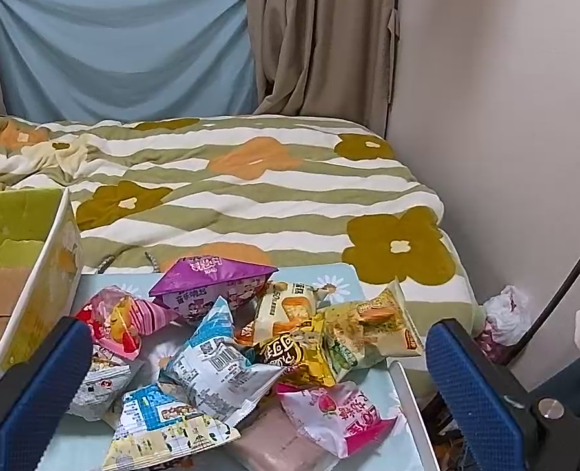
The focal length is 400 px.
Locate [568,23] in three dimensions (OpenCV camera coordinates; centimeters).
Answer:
(63.2, -44.8, 62.4)

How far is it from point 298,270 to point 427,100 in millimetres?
1007

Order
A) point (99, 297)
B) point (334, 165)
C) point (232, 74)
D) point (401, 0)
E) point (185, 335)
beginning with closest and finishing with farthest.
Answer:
point (99, 297), point (185, 335), point (334, 165), point (401, 0), point (232, 74)

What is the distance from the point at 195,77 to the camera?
1614 mm

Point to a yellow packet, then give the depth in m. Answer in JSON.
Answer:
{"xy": [372, 325], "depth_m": 0.418}

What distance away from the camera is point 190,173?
1.135 metres

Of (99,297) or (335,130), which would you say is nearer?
(99,297)

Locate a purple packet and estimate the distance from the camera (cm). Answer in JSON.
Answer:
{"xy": [211, 280], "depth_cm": 43.5}

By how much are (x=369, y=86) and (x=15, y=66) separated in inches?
62.57

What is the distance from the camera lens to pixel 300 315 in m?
0.450

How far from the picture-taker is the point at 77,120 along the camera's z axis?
1589 mm

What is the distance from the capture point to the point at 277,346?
1.304 feet

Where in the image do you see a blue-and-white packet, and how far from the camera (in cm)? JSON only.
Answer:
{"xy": [217, 364], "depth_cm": 35.0}

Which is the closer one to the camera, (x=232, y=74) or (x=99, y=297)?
(x=99, y=297)

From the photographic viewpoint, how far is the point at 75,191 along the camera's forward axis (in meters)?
1.019

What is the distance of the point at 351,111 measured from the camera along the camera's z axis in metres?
1.644

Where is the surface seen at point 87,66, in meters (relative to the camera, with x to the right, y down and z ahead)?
(-0.877, -0.733, 1.460)

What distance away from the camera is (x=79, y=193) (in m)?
1.014

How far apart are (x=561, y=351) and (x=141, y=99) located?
5.919 ft

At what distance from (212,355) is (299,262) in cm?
52.3
